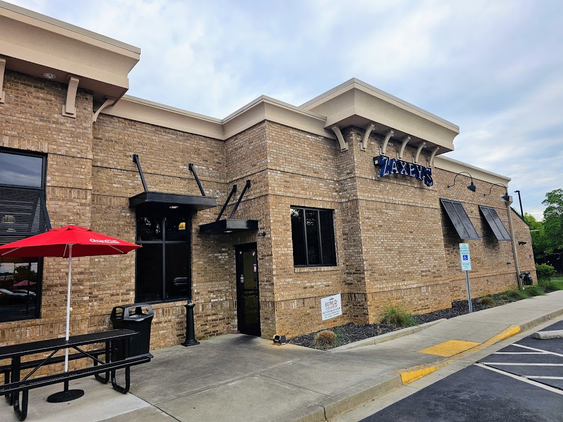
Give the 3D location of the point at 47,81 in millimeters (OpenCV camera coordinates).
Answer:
(-4846, -2687, 7562)

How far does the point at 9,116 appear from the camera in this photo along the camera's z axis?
7043 mm

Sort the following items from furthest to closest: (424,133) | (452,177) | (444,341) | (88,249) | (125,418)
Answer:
(452,177), (424,133), (444,341), (88,249), (125,418)

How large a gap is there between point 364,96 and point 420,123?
320 centimetres

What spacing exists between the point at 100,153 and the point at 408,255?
9.44 m

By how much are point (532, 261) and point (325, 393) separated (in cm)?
2161

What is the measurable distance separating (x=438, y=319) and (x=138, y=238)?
8.82m

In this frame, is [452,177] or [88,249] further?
[452,177]

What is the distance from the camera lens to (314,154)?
35.8ft

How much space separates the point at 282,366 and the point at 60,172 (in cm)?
577

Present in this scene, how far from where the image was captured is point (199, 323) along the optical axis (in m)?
9.52

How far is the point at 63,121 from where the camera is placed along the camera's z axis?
758cm

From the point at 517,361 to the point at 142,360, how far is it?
6623 millimetres

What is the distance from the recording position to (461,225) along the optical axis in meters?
15.4

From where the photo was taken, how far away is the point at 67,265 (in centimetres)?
704

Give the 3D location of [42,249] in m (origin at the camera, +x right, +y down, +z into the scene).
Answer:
(-3.85, 0.62, 5.90)

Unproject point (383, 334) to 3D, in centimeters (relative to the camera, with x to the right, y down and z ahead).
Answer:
(255, 309, 916)

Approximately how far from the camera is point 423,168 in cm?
1323

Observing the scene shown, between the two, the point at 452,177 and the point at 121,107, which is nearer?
the point at 121,107

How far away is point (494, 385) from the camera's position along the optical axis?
18.3ft

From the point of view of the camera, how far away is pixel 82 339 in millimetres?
5508

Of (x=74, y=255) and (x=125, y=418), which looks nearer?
(x=125, y=418)

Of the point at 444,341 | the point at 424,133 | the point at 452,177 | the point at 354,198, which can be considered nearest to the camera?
the point at 444,341
